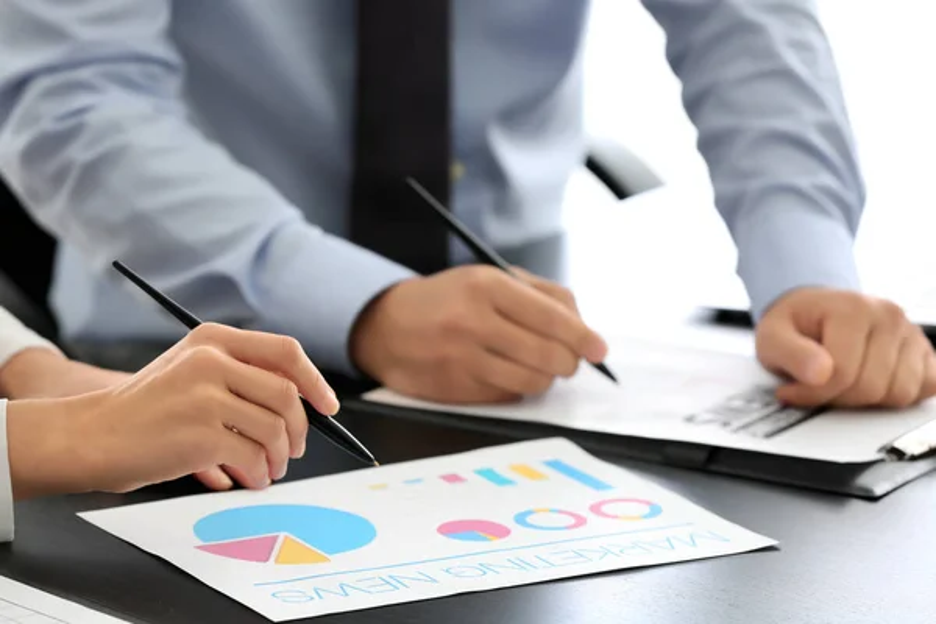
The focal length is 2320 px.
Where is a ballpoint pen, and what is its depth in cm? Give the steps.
Pixel: (479, 248)
Opposite edges: (406, 178), (616, 381)
Size in the image = √((616 − 406)² + (381 − 178)²) = 292 px
Real size ≈ 17.4 cm
Depth = focal length × real size / size in the image = 2320 × 17.4 / 292 = 138.2 cm
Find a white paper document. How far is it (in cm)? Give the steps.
Pixel: (428, 528)
Opposite edges: (86, 518), (774, 542)
Size in the image = √((774 − 86)² + (542 − 518)²) = 688 px
Real size ≈ 32.0 cm
Depth = focal length × real size / size in the image = 2320 × 32.0 / 688 = 107.9 cm
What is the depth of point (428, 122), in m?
1.543
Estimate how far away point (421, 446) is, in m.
1.219
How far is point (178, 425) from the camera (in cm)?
103.5
